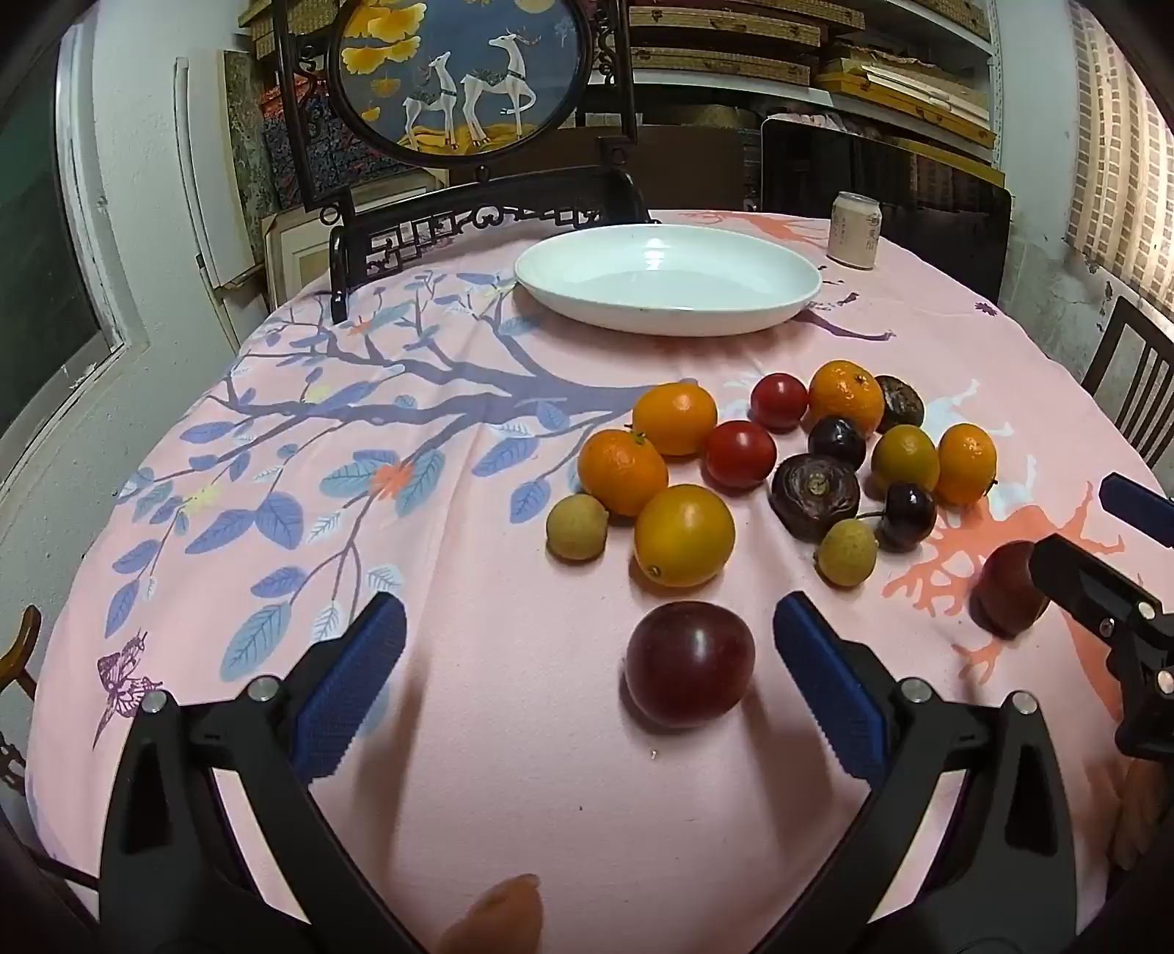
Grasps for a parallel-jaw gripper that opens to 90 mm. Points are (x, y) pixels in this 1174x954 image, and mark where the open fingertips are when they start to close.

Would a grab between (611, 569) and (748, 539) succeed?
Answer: Yes

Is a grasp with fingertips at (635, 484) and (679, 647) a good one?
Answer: No

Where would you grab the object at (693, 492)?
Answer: [[608, 539], [757, 563]]

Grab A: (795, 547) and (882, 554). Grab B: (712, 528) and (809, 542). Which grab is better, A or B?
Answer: A

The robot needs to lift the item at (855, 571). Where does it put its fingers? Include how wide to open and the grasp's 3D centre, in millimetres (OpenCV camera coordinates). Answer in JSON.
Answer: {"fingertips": [[798, 534], [887, 593]], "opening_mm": 46, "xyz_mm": [101, 39, 155]}

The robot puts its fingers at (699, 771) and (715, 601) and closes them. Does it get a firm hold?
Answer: Yes

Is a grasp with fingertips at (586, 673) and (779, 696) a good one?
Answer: Yes

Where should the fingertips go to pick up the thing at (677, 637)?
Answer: [[598, 647], [772, 705]]

